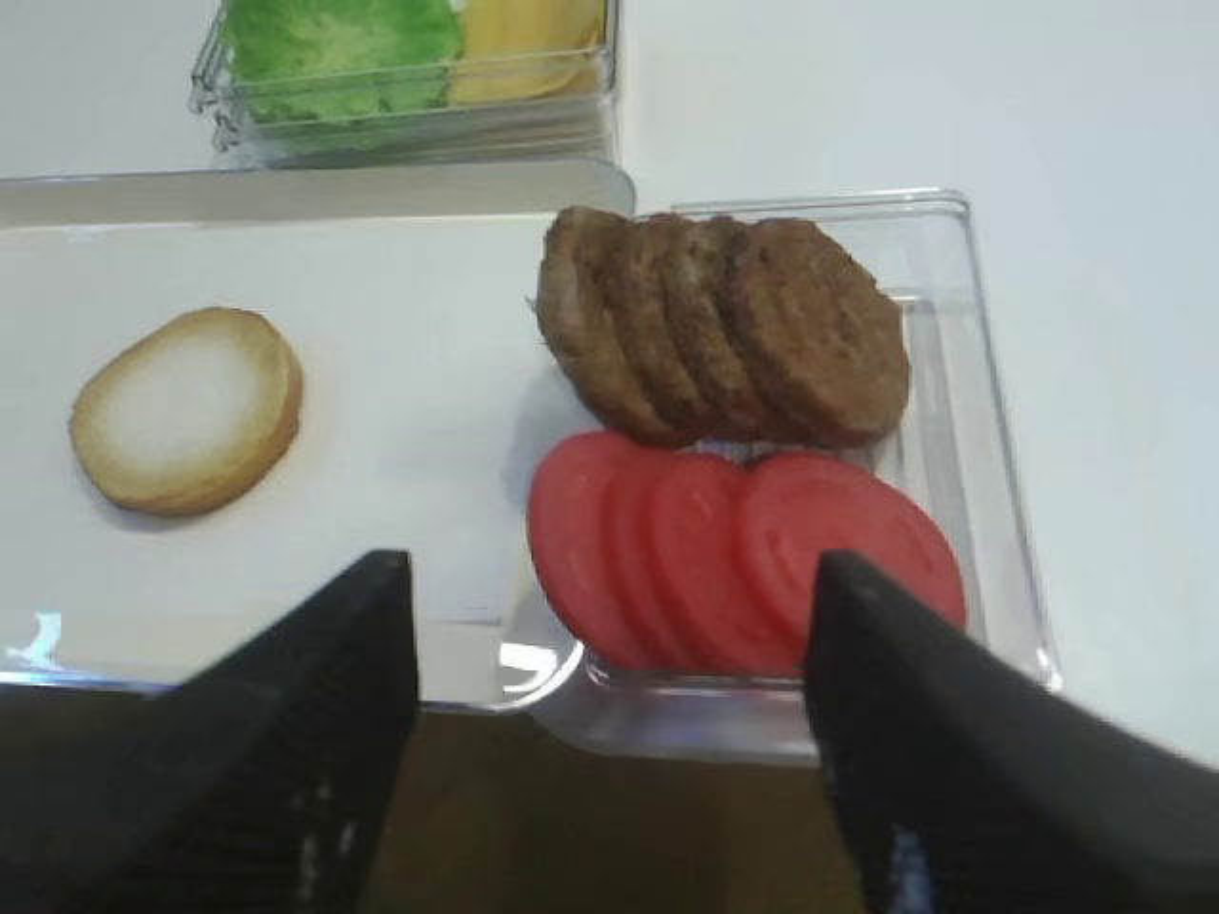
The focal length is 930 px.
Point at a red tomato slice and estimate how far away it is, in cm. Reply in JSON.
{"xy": [692, 505], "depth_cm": 29.8}
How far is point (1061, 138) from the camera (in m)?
0.433
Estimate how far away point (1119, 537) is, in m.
0.327
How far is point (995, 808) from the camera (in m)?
0.068
